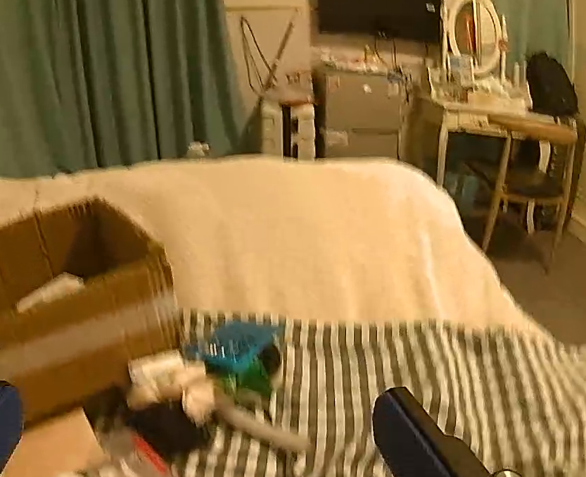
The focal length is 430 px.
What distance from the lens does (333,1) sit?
2125 mm

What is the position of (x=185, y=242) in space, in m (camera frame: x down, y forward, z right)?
(0.005, 0.624, -0.157)

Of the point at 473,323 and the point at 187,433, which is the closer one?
the point at 187,433

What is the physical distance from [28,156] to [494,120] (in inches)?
82.63

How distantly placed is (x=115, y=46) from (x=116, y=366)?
92.63 inches

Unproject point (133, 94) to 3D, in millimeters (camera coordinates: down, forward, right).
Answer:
(-860, 2329, -900)

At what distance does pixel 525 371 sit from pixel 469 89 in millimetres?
2118

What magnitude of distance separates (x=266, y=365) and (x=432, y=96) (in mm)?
2108

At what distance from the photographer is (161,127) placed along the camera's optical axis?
2.456 metres

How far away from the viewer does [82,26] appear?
211.8 cm

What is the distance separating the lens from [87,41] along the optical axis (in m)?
2.158

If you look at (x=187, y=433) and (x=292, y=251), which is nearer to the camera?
(x=187, y=433)

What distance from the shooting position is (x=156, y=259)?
367 millimetres

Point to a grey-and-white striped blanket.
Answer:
(377, 396)

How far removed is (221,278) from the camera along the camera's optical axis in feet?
1.888

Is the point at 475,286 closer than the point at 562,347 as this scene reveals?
No

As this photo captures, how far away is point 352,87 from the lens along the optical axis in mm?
2038

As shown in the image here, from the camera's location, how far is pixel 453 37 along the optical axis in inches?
85.35

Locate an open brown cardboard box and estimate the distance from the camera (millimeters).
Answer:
(32,311), 294 millimeters
